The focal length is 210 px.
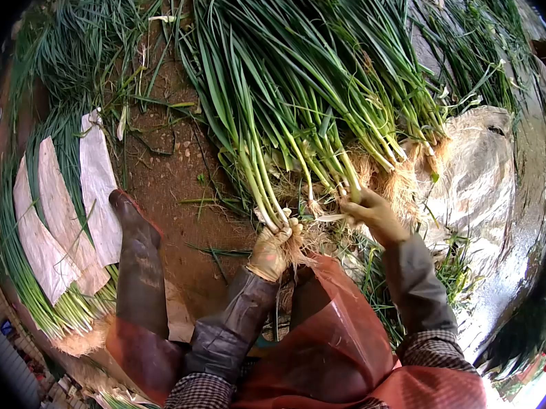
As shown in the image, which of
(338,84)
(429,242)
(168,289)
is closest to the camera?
(338,84)

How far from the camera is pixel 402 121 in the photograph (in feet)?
1.626

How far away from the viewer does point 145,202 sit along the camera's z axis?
56.4 cm

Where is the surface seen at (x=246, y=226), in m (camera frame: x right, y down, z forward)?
(-0.071, 0.060, 0.571)

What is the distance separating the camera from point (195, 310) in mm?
653

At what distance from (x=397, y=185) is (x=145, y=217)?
28.50 inches

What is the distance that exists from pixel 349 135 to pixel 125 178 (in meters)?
0.669

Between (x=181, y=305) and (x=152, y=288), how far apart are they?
266 mm

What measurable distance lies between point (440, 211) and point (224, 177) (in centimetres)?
69.0

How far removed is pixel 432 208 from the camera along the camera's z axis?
1.736 ft

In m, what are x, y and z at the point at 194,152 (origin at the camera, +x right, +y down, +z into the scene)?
(-0.209, -0.139, 0.527)

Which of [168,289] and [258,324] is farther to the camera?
[168,289]

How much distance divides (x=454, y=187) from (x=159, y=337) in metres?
0.911

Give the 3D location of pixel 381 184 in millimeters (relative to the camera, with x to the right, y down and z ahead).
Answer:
(287, -54, 511)

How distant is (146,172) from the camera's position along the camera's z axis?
1.786 ft

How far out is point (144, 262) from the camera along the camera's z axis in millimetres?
455

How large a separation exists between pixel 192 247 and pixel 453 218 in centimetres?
88.4

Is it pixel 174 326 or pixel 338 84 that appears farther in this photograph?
pixel 174 326

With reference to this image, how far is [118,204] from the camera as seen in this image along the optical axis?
1.658ft

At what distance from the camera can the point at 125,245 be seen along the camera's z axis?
0.447m

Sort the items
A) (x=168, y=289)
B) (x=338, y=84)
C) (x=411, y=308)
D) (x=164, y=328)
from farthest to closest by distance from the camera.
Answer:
(x=168, y=289), (x=338, y=84), (x=164, y=328), (x=411, y=308)

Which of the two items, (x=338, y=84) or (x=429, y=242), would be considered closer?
(x=338, y=84)

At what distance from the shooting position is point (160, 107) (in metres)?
0.501
